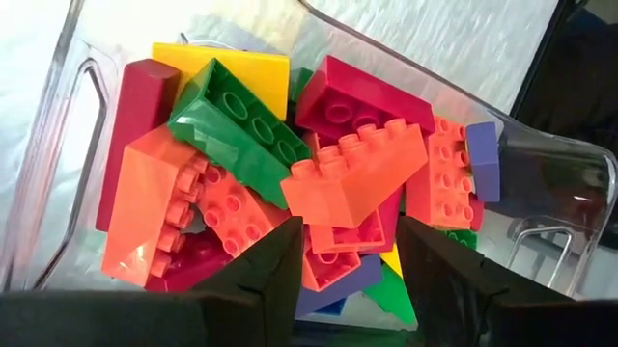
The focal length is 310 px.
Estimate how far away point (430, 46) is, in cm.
23.4
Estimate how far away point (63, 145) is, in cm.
17.0
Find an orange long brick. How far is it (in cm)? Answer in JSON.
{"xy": [338, 188], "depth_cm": 11.7}
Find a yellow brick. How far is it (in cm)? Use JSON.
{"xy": [261, 68], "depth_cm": 14.3}
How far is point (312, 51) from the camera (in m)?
0.204
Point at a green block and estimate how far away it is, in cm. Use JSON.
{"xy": [222, 120], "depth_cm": 11.4}
